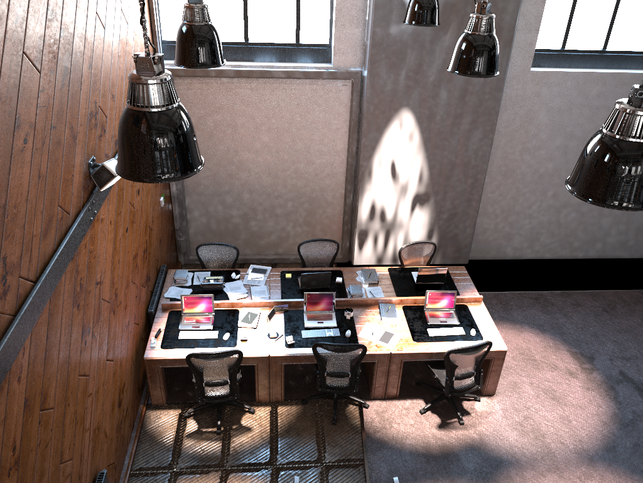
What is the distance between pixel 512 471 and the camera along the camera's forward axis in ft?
19.3

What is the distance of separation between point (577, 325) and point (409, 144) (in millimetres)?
3550

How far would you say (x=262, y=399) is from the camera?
6.54 m

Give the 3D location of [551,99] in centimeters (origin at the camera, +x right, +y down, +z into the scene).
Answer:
(334, -205, 808)

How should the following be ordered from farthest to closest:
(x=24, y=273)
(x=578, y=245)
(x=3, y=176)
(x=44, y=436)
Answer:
1. (x=578, y=245)
2. (x=44, y=436)
3. (x=24, y=273)
4. (x=3, y=176)

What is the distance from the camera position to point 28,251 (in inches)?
138

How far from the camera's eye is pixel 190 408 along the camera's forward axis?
645 cm

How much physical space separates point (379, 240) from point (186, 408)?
388 cm

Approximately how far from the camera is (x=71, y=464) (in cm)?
423

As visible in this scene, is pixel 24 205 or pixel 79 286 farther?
pixel 79 286

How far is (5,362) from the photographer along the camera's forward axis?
10.2ft

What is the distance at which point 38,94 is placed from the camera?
3685 mm

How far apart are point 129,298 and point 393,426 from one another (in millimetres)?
3253

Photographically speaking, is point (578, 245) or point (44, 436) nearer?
point (44, 436)

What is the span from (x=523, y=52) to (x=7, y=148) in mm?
6744

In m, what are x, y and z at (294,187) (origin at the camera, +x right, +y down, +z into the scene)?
(-0.42, -0.82, 8.50)

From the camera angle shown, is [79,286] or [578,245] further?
[578,245]

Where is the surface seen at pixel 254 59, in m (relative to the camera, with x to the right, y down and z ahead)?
(-0.92, -2.50, 7.65)

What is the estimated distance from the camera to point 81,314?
176 inches

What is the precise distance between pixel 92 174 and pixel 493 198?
6278 millimetres

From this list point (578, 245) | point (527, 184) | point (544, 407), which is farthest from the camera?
point (578, 245)

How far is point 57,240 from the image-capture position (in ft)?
13.0

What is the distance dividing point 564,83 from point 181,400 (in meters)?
6.73
